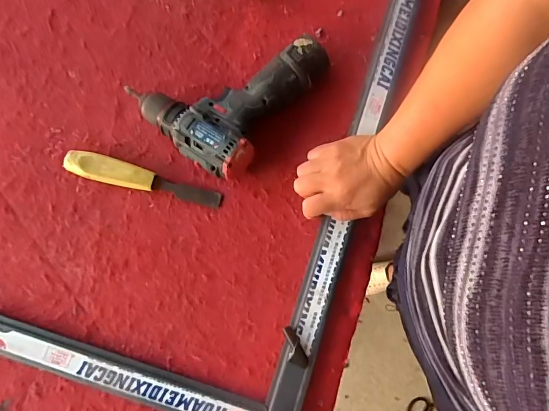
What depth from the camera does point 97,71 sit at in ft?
1.763

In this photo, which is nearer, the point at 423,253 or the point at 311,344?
the point at 423,253

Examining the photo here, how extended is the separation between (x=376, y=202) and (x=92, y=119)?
1.246 ft

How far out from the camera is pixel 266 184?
0.489 metres

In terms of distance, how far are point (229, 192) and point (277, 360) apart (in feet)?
0.689

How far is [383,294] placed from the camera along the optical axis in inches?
47.47

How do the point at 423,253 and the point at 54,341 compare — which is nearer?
the point at 423,253

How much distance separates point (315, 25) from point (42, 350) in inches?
20.61

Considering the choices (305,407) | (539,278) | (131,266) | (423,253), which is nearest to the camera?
(539,278)

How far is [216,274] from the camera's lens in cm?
47.6

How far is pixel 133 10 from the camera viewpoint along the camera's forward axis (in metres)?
0.547

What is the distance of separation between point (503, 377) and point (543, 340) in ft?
0.082

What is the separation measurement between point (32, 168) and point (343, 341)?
1.467 feet

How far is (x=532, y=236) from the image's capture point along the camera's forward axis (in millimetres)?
150

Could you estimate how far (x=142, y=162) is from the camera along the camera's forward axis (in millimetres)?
506

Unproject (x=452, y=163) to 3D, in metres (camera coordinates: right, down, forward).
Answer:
(0.168, -0.040, 0.351)

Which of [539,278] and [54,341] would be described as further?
[54,341]

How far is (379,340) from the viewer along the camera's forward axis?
1.285 metres

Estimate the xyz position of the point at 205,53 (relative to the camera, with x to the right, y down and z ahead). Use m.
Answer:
(-0.091, -0.203, 0.527)

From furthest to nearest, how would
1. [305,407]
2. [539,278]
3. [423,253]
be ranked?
[305,407] > [423,253] > [539,278]

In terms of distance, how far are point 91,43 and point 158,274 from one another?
0.326 m

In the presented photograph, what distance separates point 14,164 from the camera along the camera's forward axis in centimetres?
52.4

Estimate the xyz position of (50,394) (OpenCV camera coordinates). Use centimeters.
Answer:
(-25.7, 21.8, 47.1)
